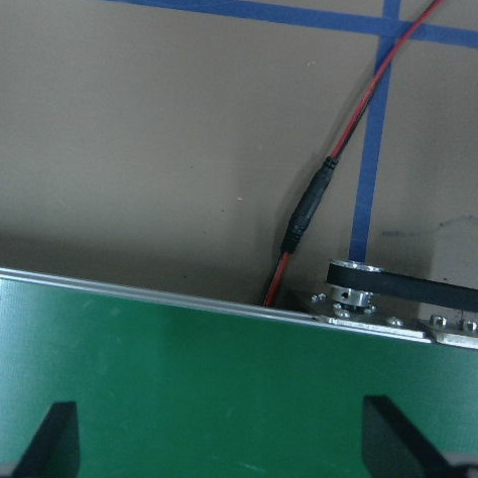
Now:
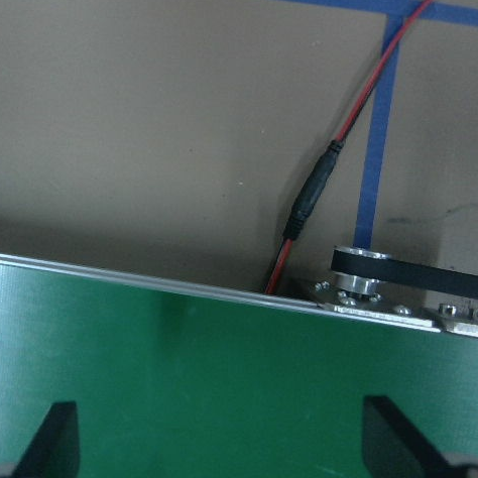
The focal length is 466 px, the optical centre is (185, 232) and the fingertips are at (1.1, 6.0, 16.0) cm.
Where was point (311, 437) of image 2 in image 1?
[310, 442]
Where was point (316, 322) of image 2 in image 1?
[312, 333]
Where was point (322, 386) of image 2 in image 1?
[319, 394]
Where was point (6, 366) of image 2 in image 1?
[7, 374]
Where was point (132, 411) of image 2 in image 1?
[132, 416]
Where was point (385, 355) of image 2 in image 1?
[380, 364]
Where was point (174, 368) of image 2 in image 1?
[175, 376]
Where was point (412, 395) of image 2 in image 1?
[410, 401]
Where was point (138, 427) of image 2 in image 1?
[138, 430]
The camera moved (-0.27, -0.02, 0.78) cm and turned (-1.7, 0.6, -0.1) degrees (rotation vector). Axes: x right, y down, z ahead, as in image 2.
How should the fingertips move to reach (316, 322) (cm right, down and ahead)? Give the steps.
Match in image 1: (312, 333)
Lens distortion: small, but there's too little parallax to triangulate reliably
Estimated depth ≈ 20.0 cm
Right of the camera = (x - centre x) * depth / focal length = (316 - 185) * 20.0 / 466 = 5.6 cm
Down from the camera = (y - centre y) * depth / focal length = (322 - 232) * 20.0 / 466 = 3.9 cm
Offset = (right, down, depth) - fingertips = (5.6, 3.9, 20.0) - (1.1, 6.0, 16.0) = (4.5, -2.1, 4.0) cm
Between the fingers? no
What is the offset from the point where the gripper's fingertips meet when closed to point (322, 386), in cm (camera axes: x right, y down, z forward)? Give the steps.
Match in image 1: (319, 394)
Lens distortion: small, but there's too little parallax to triangulate reliably
Estimated depth ≈ 20.4 cm
Right of the camera = (x - centre x) * depth / focal length = (322 - 185) * 20.4 / 466 = 6.0 cm
Down from the camera = (y - centre y) * depth / focal length = (386 - 232) * 20.4 / 466 = 6.7 cm
Offset = (right, down, depth) - fingertips = (6.0, 6.7, 20.4) - (1.1, 6.0, 16.0) = (4.9, 0.7, 4.4) cm
Between the fingers? no
